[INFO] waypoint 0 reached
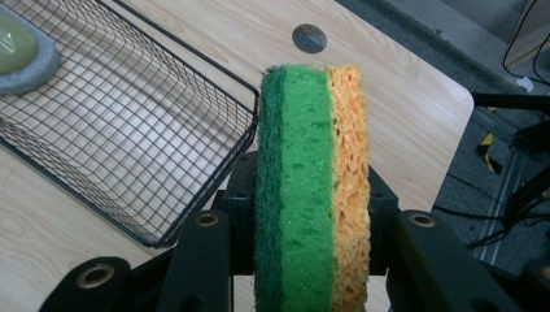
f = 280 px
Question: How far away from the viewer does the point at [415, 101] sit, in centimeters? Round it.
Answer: 38 centimeters

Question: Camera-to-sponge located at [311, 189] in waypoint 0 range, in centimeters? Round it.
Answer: 7 centimeters

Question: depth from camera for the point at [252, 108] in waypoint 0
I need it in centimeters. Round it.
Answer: 34 centimeters

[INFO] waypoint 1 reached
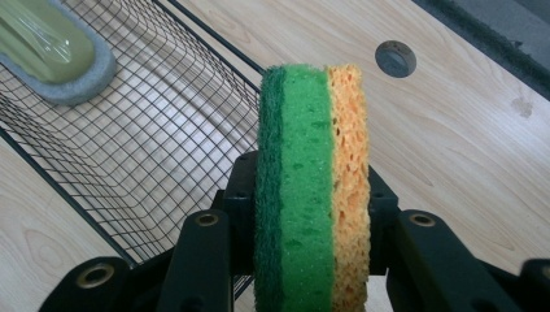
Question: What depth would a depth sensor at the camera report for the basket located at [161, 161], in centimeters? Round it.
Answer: 27 centimeters

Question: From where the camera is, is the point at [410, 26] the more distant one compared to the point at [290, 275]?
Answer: yes

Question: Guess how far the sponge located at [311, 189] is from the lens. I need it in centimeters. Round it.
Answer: 7 centimeters

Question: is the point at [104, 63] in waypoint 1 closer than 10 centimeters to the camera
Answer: no

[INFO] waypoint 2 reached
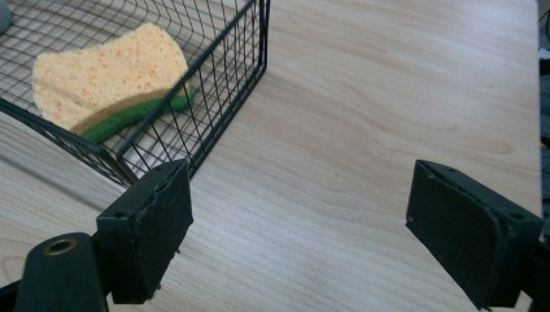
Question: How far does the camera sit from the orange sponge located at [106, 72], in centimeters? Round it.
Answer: 20 centimeters

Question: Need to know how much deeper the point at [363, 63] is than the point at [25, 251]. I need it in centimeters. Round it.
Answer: 9 centimeters

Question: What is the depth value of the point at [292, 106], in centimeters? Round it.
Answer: 23 centimeters

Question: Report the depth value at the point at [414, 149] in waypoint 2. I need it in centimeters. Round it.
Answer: 21 centimeters

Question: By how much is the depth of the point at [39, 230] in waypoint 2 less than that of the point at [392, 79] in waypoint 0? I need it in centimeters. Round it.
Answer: 22 centimeters

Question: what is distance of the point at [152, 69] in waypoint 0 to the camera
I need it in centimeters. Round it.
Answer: 33 centimeters

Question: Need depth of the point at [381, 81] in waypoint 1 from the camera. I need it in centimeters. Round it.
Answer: 31 centimeters

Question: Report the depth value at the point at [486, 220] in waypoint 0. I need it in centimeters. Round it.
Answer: 101 centimeters

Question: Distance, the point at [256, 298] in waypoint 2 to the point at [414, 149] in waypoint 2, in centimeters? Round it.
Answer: 15 centimeters

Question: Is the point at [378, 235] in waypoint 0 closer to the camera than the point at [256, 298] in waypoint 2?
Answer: yes

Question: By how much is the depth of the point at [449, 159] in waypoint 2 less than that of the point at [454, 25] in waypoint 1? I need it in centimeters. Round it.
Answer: 89 centimeters

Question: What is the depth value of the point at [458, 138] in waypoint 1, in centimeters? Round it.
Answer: 30 centimeters

